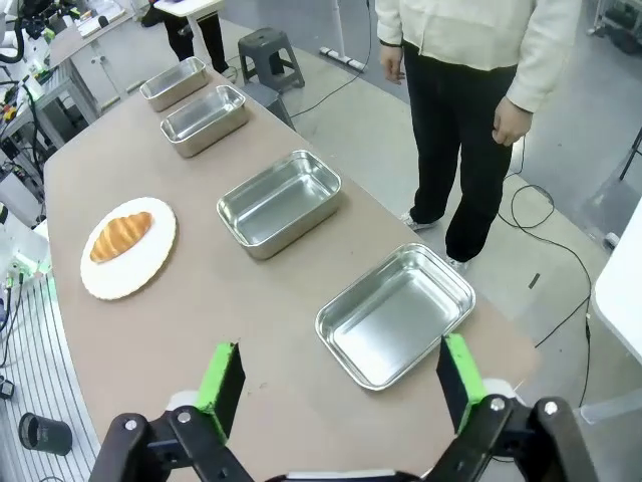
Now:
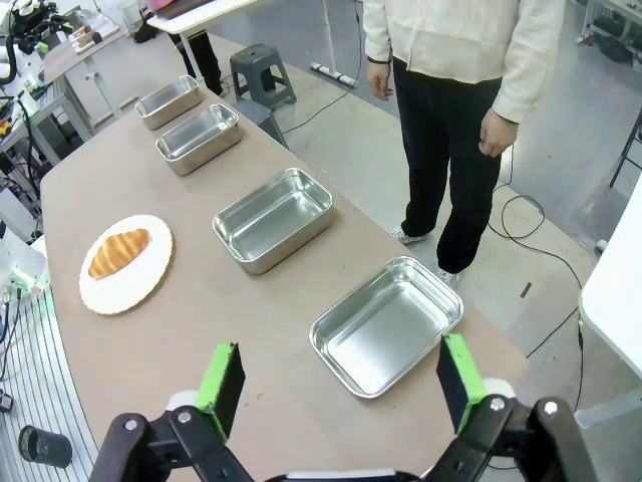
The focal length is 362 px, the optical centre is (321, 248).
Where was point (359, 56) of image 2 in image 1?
[369, 41]
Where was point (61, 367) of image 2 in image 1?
[62, 352]
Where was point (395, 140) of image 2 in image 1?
[405, 125]
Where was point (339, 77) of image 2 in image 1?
[348, 62]
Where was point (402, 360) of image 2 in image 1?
[411, 351]
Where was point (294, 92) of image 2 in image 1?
[302, 76]
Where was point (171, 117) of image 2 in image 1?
[176, 99]
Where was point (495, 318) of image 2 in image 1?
[502, 308]
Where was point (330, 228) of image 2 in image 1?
[338, 212]
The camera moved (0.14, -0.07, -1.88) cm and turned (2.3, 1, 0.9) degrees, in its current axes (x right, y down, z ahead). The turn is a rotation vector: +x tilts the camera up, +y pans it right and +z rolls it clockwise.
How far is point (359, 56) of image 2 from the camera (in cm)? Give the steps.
In image 1: (369, 41)
Lens distortion: too large to triangulate
Depth ≈ 269.0 cm
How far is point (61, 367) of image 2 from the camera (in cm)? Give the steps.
In image 1: (62, 352)
Lens distortion: too large to triangulate
Depth ≈ 69.2 cm
